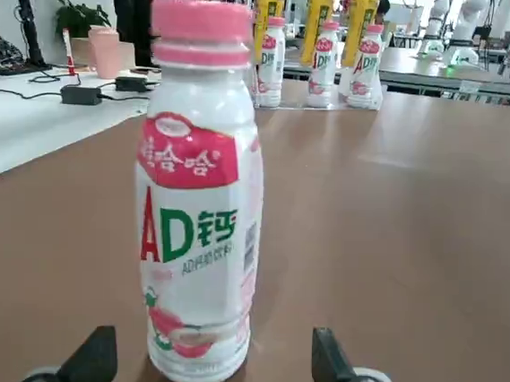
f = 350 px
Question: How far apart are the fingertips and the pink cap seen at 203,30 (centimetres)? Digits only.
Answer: 12.3

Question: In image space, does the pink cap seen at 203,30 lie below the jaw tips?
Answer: no

